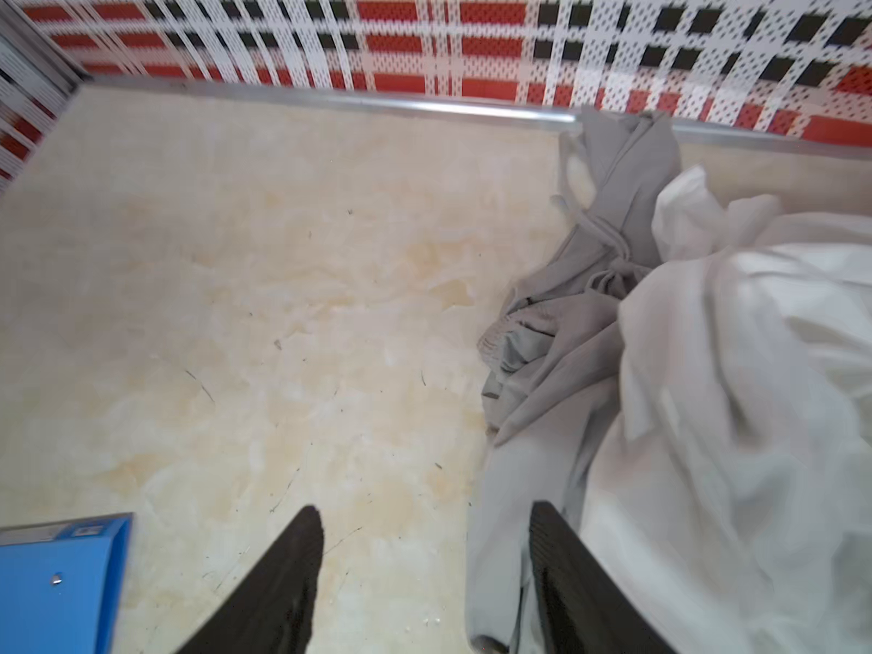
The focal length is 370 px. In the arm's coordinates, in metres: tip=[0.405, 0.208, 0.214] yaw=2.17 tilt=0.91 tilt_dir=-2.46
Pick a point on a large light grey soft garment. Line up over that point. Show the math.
Large light grey soft garment: at (553, 350)
Going straight down, the gripper lands at: (457, 510)
Offset right in the image ≈ 0.072 m
Offset up in the image ≈ 0.094 m
Image right, in the arm's axes = (cos(yaw), sin(yaw)) = (cos(2.17), sin(2.17)) = (-0.564, 0.826)
Image up, in the arm's axes = (-sin(yaw), cos(yaw)) = (-0.826, -0.564)
Move = offset right · image right + offset up · image up = 0.072 · (-0.564, 0.826) + 0.094 · (-0.826, -0.564) = (-0.118, 0.006) m
New position = tip + move = (0.405, 0.208) + (-0.118, 0.006) = (0.287, 0.214) m
Distance to move = √((-0.118)² + 0.006²) = 0.118 m
Lined up before the move (within 0.02 m)? 0.118 ≥ 0.02, so no
